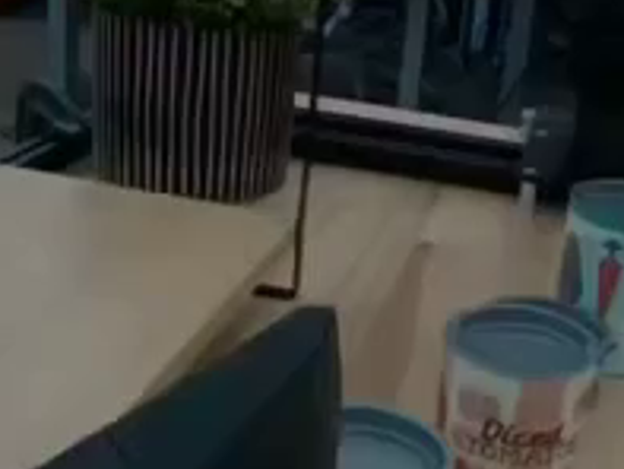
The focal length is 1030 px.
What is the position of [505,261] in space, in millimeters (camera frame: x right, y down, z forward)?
(122, 17, 635)

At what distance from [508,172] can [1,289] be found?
413mm

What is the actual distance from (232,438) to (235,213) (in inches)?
18.88

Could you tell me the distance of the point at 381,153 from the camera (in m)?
0.787

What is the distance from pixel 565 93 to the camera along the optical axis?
77.4cm

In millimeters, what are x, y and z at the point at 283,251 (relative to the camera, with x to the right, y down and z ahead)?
(-12, 8, 527)

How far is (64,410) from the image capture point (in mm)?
381

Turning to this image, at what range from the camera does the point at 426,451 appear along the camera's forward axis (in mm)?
348

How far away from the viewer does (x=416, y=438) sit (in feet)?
1.156

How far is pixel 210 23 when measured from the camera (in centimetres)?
64.1

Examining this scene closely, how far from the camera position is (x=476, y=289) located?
1.943 feet

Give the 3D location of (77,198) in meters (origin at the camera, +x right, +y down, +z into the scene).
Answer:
(-0.118, -0.020, 0.561)

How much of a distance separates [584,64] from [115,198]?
1.098 ft

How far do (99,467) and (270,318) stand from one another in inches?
18.69

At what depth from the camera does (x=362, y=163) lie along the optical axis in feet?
2.619

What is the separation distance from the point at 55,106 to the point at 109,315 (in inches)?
14.10

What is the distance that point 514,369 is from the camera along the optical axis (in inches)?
15.71
